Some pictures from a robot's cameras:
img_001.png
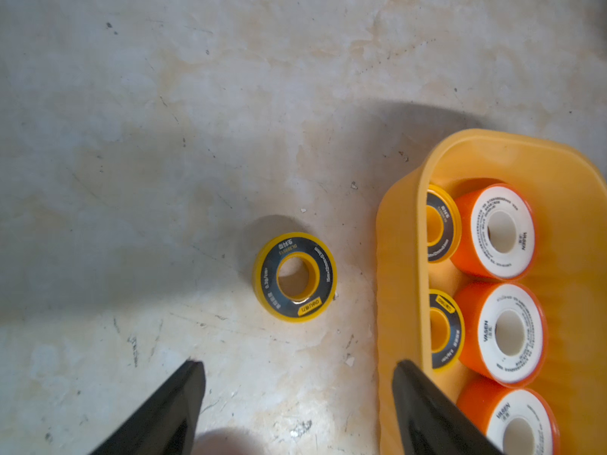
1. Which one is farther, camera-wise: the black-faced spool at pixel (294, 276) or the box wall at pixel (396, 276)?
the black-faced spool
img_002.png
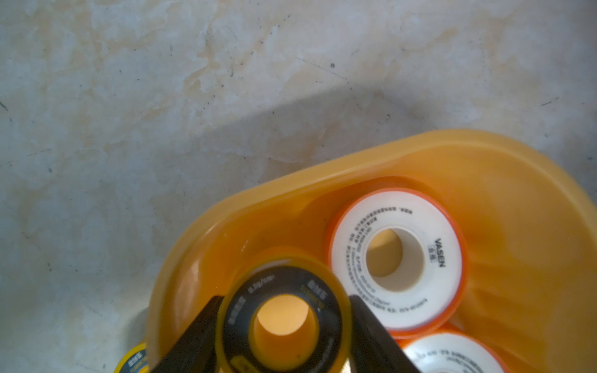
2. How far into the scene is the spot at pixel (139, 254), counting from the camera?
145 mm
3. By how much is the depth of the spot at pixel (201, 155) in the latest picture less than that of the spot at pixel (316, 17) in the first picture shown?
61 mm
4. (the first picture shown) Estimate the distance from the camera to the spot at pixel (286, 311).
160 mm
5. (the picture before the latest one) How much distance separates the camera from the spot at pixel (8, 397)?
137 mm
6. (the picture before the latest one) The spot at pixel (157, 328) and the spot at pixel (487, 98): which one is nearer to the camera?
the spot at pixel (157, 328)
